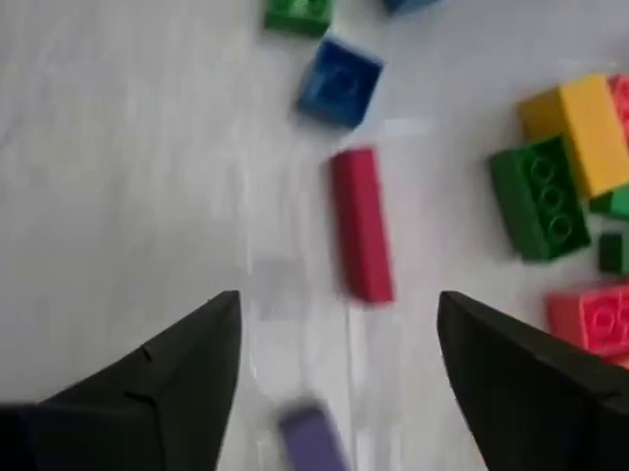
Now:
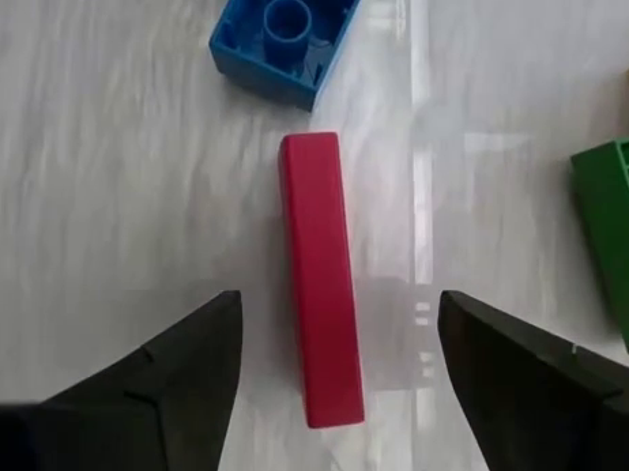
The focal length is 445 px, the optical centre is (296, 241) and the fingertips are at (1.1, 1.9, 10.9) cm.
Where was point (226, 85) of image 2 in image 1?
[298, 111]
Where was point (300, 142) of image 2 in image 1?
[357, 152]
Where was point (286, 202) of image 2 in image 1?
[339, 190]
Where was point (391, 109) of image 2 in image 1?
[389, 125]
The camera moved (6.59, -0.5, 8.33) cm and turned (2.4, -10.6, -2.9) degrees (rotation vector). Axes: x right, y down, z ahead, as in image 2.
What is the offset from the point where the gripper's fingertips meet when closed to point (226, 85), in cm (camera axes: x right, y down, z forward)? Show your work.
In image 1: (298, 111)
Lens distortion: small
Corrected for the turn = (298, 111) rotated by (-2.4, 10.6, 2.9) degrees = (387, 131)
Shift in x = 387 - 226 = 161 px
Pixels from centre = 387 - 296 = 91 px
Depth = (focal length × move right - pixels from centre × move ahead) / shift = (445 × 6.59 - 91 × 8.33) / 161 = (2932.55 - 758.03) / 161 = 2174.52 / 161 = 13.5 cm
Right of the camera = (x - centre x) × depth / focal length = (226 - 296) × 13.5 / 445 = -2.1 cm
Down from the camera = (y - centre y) × depth / focal length = (85 - 241) × 13.5 / 445 = -4.7 cm
Offset = (right, down, depth) - fingertips = (-2.1, -4.7, 13.5) - (1.1, 1.9, 10.9) = (-3.2, -6.6, 2.6) cm
Between the fingers? no
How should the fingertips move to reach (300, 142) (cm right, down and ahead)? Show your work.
In image 1: (357, 152)
Lens distortion: small
Corrected for the turn = (357, 152) rotated by (-2.4, 10.6, 2.9) degrees = (447, 173)
Shift in x = 447 - 300 = 147 px
Pixels from centre = 447 - 296 = 151 px
Depth = (focal length × move right - pixels from centre × move ahead) / shift = (445 × 6.59 - 151 × 8.33) / 147 = (2932.55 - 1257.83) / 147 = 1674.72 / 147 = 11.4 cm
Right of the camera = (x - centre x) × depth / focal length = (300 - 296) × 11.4 / 445 = 0.1 cm
Down from the camera = (y - centre y) × depth / focal length = (142 - 241) × 11.4 / 445 = -2.5 cm
Offset = (right, down, depth) - fingertips = (0.1, -2.5, 11.4) - (1.1, 1.9, 10.9) = (-1.0, -4.4, 0.5) cm
Between the fingers? no
